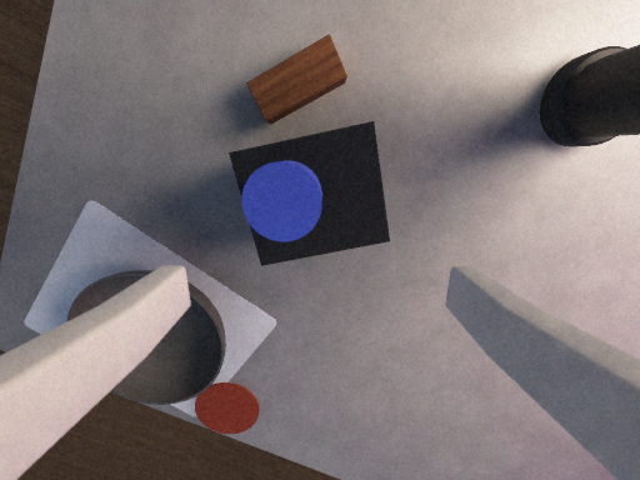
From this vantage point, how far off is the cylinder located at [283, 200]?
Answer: 18.2 centimetres
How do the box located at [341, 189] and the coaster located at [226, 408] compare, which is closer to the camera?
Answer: The box
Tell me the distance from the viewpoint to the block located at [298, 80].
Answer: 25.8 centimetres
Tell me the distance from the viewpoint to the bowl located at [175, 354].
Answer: 37.3 centimetres
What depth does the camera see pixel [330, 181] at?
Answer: 22.3 centimetres
